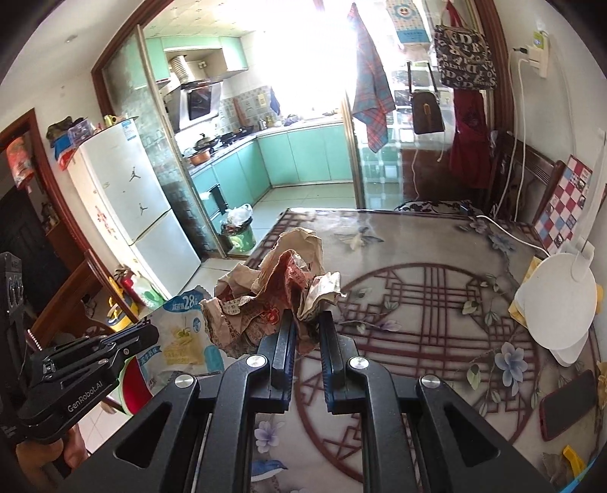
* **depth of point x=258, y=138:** 2.60 m
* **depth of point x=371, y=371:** 0.07 m
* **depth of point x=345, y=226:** 0.62 m
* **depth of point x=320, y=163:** 2.60 m
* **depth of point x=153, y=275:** 1.54 m
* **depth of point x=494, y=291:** 0.35 m
